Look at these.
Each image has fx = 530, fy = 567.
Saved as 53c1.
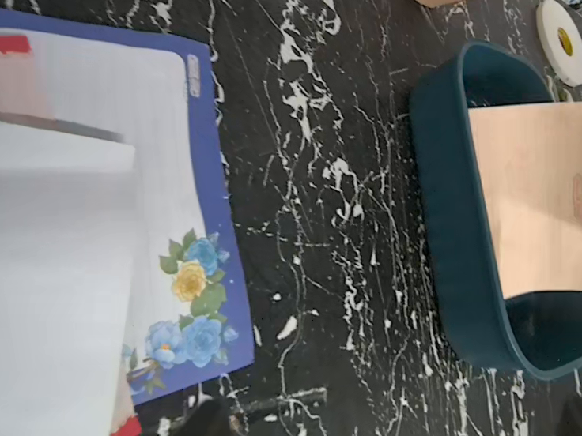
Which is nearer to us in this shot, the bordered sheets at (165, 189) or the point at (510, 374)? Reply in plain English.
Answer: The bordered sheets at (165, 189).
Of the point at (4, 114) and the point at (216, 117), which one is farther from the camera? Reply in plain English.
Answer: Looks like the point at (216, 117).
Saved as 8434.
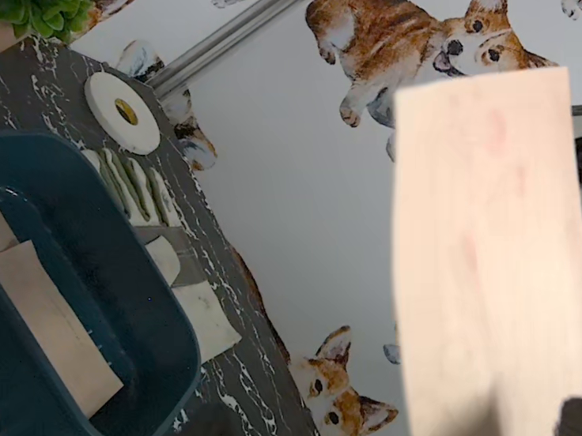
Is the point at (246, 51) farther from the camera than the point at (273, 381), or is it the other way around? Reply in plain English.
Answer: My answer is the point at (246, 51).
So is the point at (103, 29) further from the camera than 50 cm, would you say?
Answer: Yes.
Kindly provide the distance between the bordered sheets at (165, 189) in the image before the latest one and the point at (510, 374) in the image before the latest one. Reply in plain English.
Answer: That's roughly 31.8 cm.
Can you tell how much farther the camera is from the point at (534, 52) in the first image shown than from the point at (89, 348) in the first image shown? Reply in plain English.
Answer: Roughly 35.5 cm.
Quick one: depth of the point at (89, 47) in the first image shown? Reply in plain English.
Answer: 26.9 cm from the camera.
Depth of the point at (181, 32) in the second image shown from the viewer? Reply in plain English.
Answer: The point at (181, 32) in the second image shown sits about 87.6 cm away.
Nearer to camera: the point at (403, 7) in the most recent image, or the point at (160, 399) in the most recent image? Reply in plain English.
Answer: the point at (160, 399) in the most recent image
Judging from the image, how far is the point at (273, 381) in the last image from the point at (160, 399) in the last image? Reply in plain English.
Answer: They're about 30.1 cm apart.
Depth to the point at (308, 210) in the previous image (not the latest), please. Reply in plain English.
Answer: About 33.8 cm from the camera.
